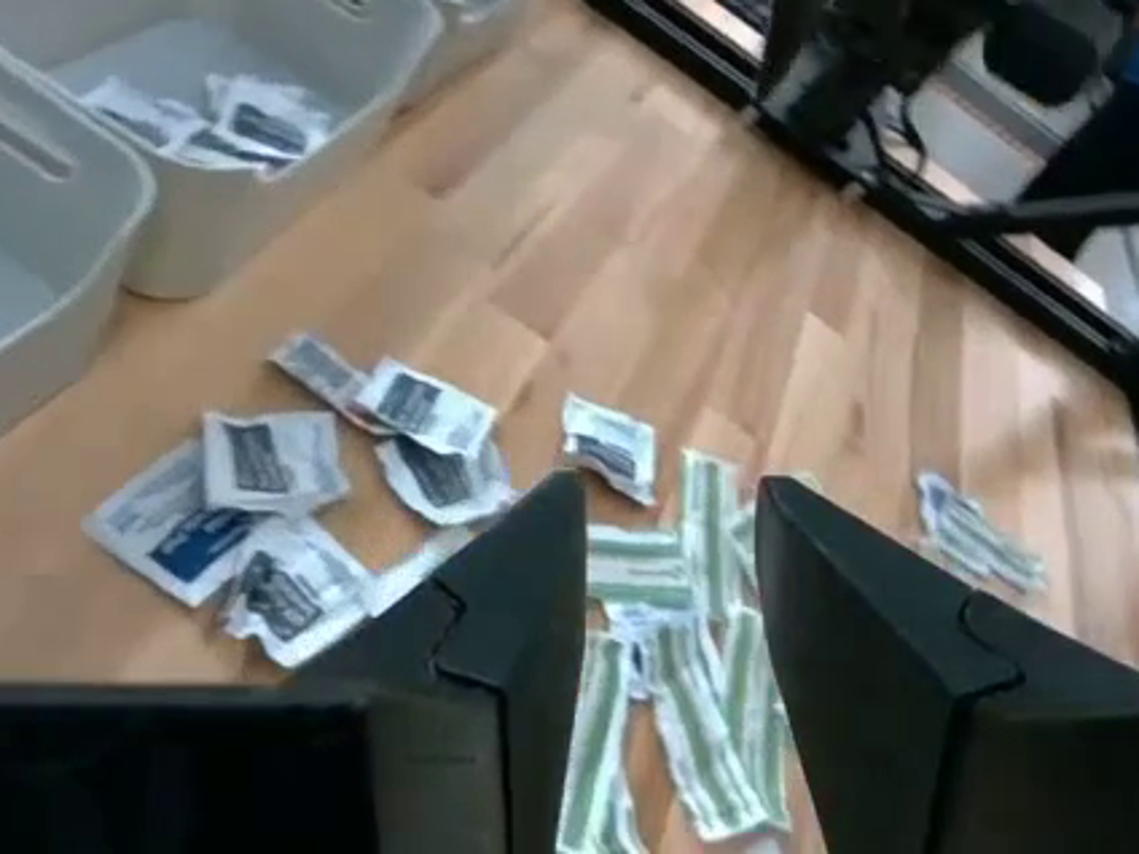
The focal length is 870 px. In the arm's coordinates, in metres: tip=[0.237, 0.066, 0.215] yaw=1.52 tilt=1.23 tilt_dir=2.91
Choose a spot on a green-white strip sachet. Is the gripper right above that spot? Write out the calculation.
Green-white strip sachet: at (635, 559)
Where the gripper would land: below the image
Gap right in the image ≈ 0.106 m
Gap up in the image ≈ 0.161 m
Image right, in the arm's axes = (cos(yaw), sin(yaw)) = (cos(1.52), sin(1.52)) = (0.051, 0.999)
Image up, in the arm's axes = (-sin(yaw), cos(yaw)) = (-0.999, 0.051)
Move = gap right × image right + gap up × image up = 0.106 × (0.051, 0.999) + 0.161 × (-0.999, 0.051) = (-0.155, 0.114) m
Target = tip + move = (0.237, 0.066) + (-0.155, 0.114) = (0.082, 0.180) m
Distance to move = √((-0.155)² + 0.114²) = 0.192 m
Lined up (within 0.02 m)? 0.192 ≥ 0.02, so no
